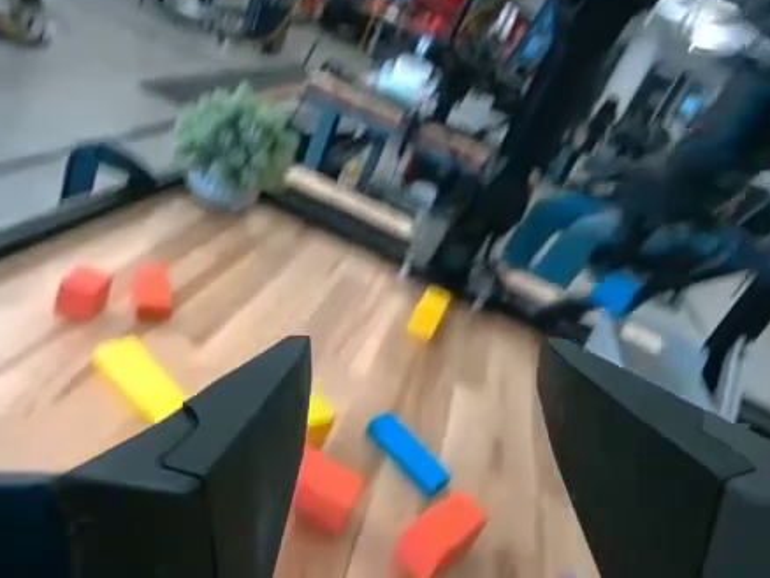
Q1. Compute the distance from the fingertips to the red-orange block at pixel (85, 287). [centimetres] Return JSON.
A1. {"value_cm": 42.2}

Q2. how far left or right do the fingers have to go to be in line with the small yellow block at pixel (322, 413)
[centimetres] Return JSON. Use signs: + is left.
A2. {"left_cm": 5.7}

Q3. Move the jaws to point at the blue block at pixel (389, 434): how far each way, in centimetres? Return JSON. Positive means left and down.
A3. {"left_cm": 0.6, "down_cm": 23.3}

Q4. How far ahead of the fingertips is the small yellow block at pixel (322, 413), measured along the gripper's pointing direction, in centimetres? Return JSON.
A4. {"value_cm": 27.3}

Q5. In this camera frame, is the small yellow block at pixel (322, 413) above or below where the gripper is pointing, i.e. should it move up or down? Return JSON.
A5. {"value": "down"}

